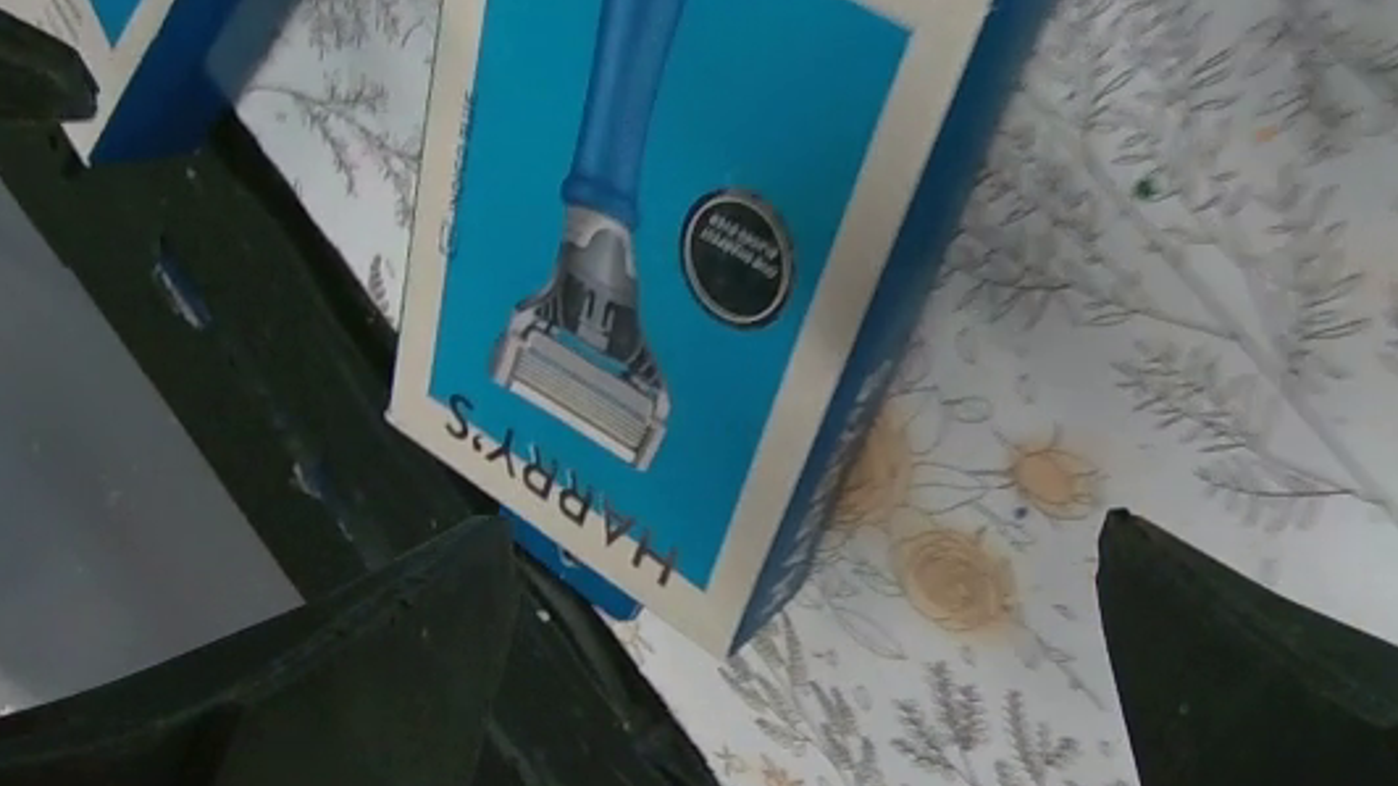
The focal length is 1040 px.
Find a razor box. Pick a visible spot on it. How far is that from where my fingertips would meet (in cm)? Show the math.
Where the fingertips would meet: at (806, 539), depth ≈ 14.9 cm
Razor box: at (747, 1), depth ≈ 18.1 cm
Ahead = object depth - fingertip depth = 18.1 - 14.9 = 3.2 cm
Right of the fingertips ≈ -1.1 cm
Down from the fingertips ≈ -9.0 cm
Straight-line distance = sqrt(ahead^2 + right^2 + down^2) = sqrt(3.2^2 + (-1.1)^2 + (-9.0)^2) = 9.6 cm
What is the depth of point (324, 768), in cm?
9.1
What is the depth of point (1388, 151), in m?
0.17
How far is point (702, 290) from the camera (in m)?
0.21
